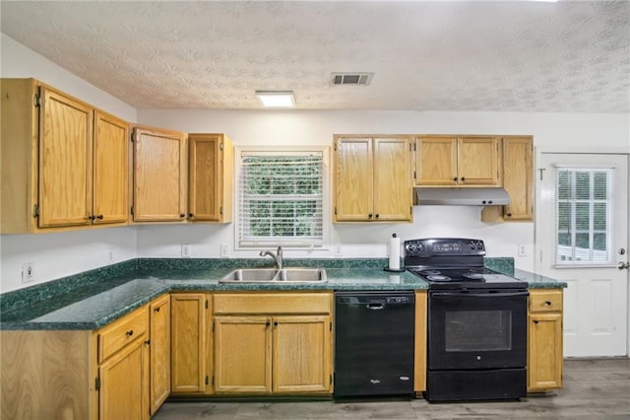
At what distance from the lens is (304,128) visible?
3330 mm

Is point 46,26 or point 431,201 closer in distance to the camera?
point 46,26

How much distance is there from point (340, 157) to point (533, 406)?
2.58 meters

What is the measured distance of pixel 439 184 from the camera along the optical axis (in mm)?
3023

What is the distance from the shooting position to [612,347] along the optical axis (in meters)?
3.41

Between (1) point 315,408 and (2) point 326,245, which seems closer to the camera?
(1) point 315,408

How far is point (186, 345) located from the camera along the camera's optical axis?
2572mm

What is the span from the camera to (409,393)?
8.65 ft

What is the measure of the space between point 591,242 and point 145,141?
4491 millimetres

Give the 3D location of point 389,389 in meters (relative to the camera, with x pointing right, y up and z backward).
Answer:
(0.59, -1.44, -2.59)

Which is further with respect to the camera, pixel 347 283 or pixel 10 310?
pixel 347 283

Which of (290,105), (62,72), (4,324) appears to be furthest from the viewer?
(290,105)

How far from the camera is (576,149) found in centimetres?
337

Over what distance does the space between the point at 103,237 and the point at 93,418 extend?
1559 millimetres

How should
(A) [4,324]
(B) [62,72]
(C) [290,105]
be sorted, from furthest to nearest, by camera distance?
(C) [290,105], (B) [62,72], (A) [4,324]

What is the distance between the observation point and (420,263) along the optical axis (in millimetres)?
3238

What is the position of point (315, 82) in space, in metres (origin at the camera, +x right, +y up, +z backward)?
(0.00, 1.01, -2.56)

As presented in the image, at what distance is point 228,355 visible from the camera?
2584 mm

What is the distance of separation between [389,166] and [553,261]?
6.83 ft

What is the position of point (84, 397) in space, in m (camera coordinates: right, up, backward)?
(-1.22, -0.99, -1.72)

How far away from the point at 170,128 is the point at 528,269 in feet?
13.0

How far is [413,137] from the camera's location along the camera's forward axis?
3035 millimetres

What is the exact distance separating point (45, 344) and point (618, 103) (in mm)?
4830
